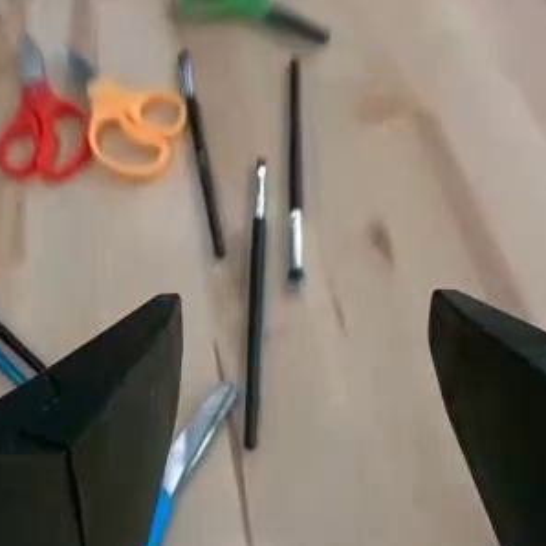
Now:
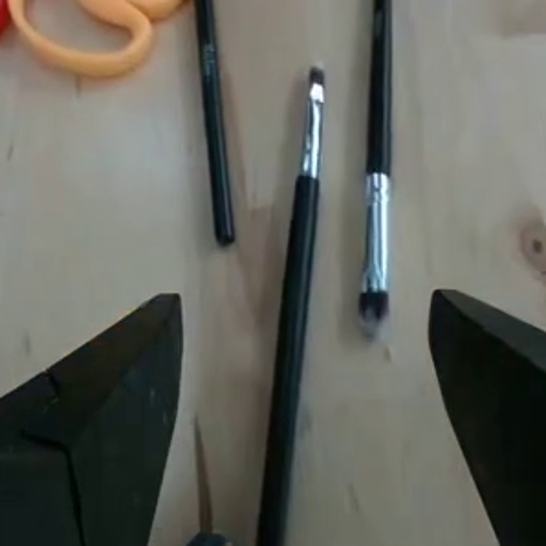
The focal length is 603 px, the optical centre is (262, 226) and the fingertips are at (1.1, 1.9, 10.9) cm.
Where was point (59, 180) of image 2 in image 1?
[131, 237]
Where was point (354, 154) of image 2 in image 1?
[283, 201]
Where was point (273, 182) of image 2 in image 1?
[241, 221]
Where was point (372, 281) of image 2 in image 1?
[294, 264]
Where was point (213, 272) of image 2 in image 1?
[215, 272]
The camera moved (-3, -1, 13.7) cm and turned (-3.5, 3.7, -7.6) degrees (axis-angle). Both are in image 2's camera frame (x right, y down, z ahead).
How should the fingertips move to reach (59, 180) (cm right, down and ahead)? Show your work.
In image 1: (131, 237)
Lens distortion: small
Corrected for the turn = (131, 237) rotated by (3.5, -3.7, 7.6) degrees = (92, 180)
Parallax in x = 92 − 59 = 33 px
Pixels from centre = 92 − 262 = -170 px
Depth = (focal length × move right − pixels from centre × move ahead) ÷ parallax = (603 × (-3) − (-170) × 13.7) ÷ 33 = (-1809 − (-2329)) ÷ 33 = 520 ÷ 33 = 15.8 cm
Right of the camera = (x − centre x) × depth ÷ focal length = (59 − 262) × 15.8 ÷ 603 = -5.3 cm
Down from the camera = (y − centre y) × depth ÷ focal length = (180 − 226) × 15.8 ÷ 603 = -1.2 cm
From the fingertips = (right, down, depth) − fingertips = (-5.3, -1.2, 15.8) − (1.1, 1.9, 10.9) = (-6.4, -3.1, 4.9) cm
Between the fingers? no
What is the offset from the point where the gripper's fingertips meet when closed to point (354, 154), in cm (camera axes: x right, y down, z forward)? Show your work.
In image 1: (283, 201)
Lens distortion: small
Corrected for the turn = (283, 201) rotated by (3.5, -3.7, 7.6) degrees = (250, 165)
Parallax in x = 250 − 354 = -104 px
Pixels from centre = 250 − 262 = -12 px
Depth = (focal length × move right − pixels from centre × move ahead) ÷ parallax = (603 × (-3) − (-12) × 13.7) ÷ (-104) = (-1809 − (-164.4)) ÷ (-104) = -1644.6 ÷ (-104) = 15.8 cm
Right of the camera = (x − centre x) × depth ÷ focal length = (354 − 262) × 15.8 ÷ 603 = 2.4 cm
Down from the camera = (y − centre y) × depth ÷ focal length = (154 − 226) × 15.8 ÷ 603 = -1.9 cm
From the fingertips = (right, down, depth) − fingertips = (2.4, -1.9, 15.8) − (1.1, 1.9, 10.9) = (1.3, -3.8, 4.9) cm
Between the fingers? no
